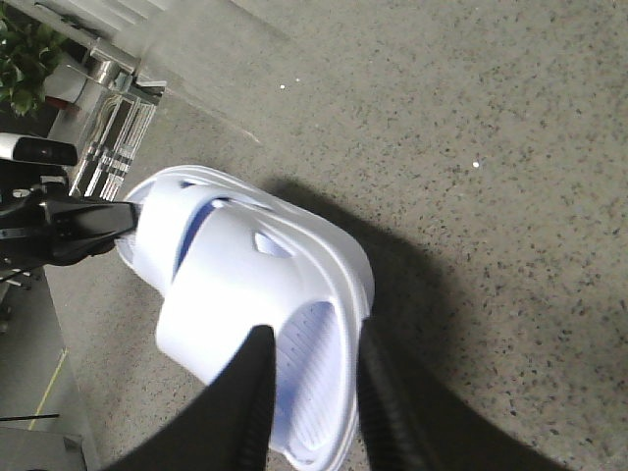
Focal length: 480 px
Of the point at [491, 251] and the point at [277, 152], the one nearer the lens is the point at [491, 251].
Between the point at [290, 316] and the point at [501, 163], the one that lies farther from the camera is the point at [501, 163].
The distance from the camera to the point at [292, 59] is 509mm.
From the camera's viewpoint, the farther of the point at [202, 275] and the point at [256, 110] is the point at [256, 110].
